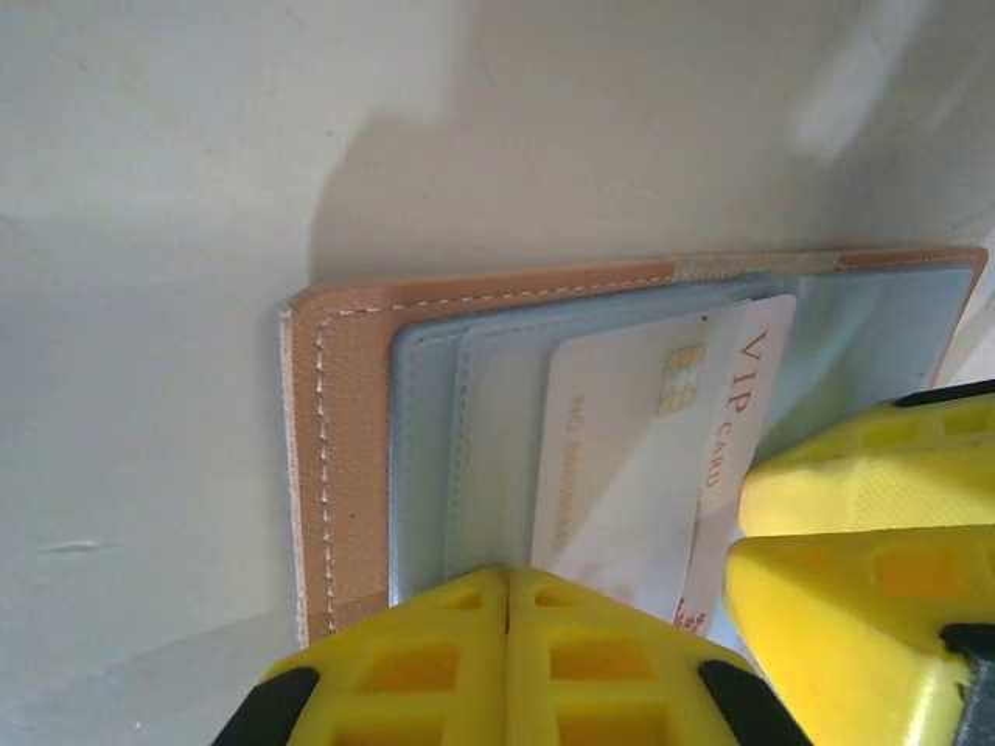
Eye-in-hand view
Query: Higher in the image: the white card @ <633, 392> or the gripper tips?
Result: In the image, the white card @ <633, 392> appears higher than the gripper tips.
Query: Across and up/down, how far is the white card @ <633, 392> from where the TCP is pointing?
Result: Roughly 1.9 cm to the right and 2.9 cm up.
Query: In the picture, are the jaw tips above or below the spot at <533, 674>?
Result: In the picture, the jaw tips are above the spot at <533, 674>.
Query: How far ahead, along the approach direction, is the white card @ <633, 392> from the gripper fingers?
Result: 1.3 cm from the fingertips.
